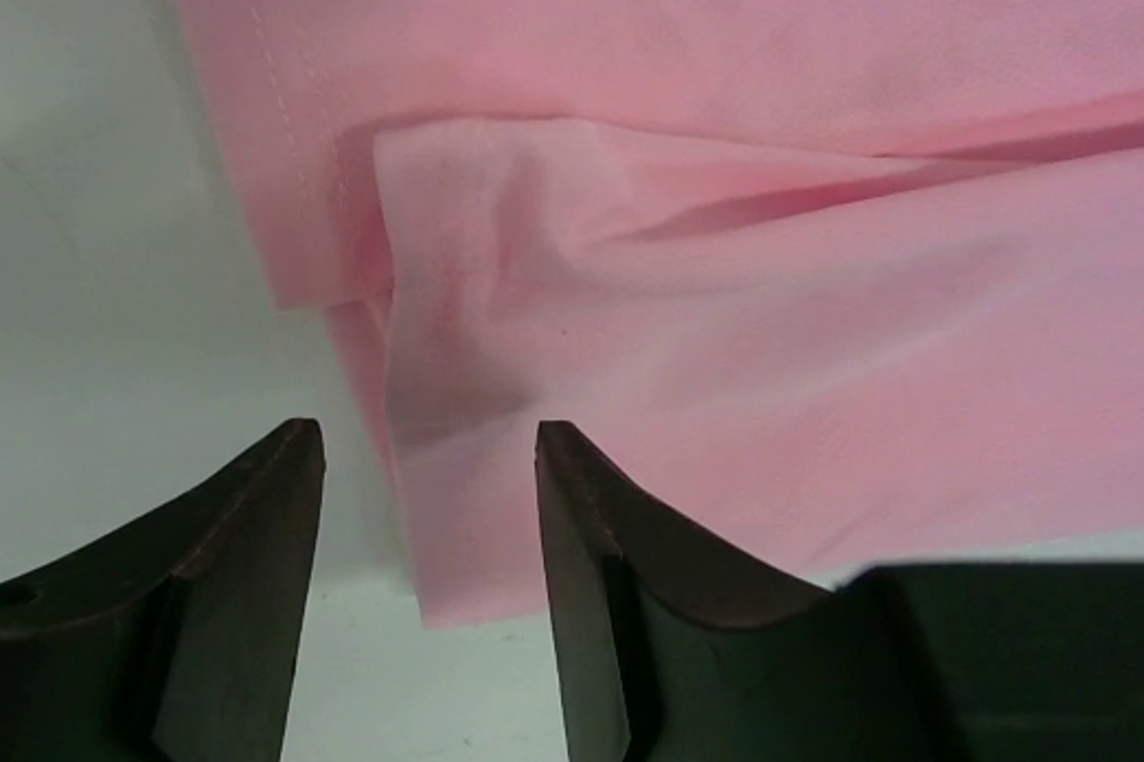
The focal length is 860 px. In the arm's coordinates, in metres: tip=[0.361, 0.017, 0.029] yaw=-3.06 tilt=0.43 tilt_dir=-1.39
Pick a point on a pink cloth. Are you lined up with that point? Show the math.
Pink cloth: pixel (851, 355)
Where the gripper would land: (437, 375)
Error right in the image ≈ 0.081 m
Error up in the image ≈ 0.002 m
Image right, in the arm's axes = (cos(yaw), sin(yaw)) = (cos(-3.06), sin(-3.06)) = (-0.997, -0.082)
Image up, in the arm's axes = (-sin(yaw), cos(yaw)) = (0.082, -0.997)
Move = error right × image right + error up × image up = 0.081 × (-0.997, -0.082) + 0.002 × (0.082, -0.997) = (-0.081, -0.009) m
New position = tip + move = (0.361, 0.017) + (-0.081, -0.009) = (0.280, 0.008) m
Distance to move = √((-0.081)² + (-0.009)²) = 0.081 m
Lined up (within 0.02 m)? 0.081 ≥ 0.02, so no
